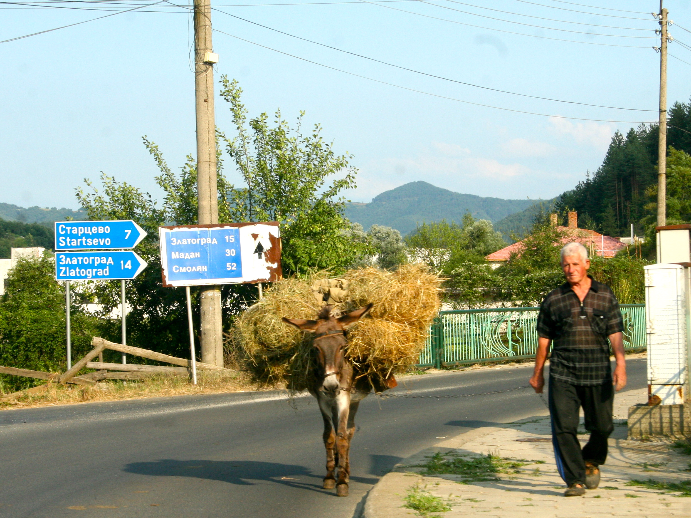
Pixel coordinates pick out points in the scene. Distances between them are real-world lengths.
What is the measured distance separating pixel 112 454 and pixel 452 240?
66.9m

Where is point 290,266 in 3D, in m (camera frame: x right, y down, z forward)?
(-1.51, 0.21, 19.93)

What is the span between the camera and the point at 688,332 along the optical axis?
26.4 ft

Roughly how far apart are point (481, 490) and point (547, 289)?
22509 mm

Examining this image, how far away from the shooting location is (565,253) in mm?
5735

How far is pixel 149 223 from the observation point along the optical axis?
835 inches

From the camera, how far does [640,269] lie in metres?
29.2

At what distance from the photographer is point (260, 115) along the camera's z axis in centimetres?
2105

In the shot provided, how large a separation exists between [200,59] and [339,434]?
12.4 m

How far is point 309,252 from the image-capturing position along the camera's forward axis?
769 inches

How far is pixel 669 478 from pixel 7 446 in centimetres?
763

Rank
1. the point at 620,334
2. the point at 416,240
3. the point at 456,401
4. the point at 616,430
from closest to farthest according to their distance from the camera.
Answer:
the point at 620,334, the point at 616,430, the point at 456,401, the point at 416,240

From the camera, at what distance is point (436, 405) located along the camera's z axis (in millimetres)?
12946

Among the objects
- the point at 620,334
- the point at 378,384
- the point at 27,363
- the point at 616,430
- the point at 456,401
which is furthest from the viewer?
the point at 27,363

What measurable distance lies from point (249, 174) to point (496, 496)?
16.7 metres

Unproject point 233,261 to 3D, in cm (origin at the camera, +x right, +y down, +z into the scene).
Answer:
(-263, 6, 1700)

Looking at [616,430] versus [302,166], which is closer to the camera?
[616,430]

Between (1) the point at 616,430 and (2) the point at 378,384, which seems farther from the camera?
(1) the point at 616,430

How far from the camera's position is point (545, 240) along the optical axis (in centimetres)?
4222

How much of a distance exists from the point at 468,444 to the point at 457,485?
229 cm

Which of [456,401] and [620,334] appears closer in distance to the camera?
[620,334]

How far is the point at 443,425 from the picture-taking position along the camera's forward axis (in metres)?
10.7

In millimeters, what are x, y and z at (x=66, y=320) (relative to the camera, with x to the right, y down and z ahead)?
(-7175, 1574, 18589)
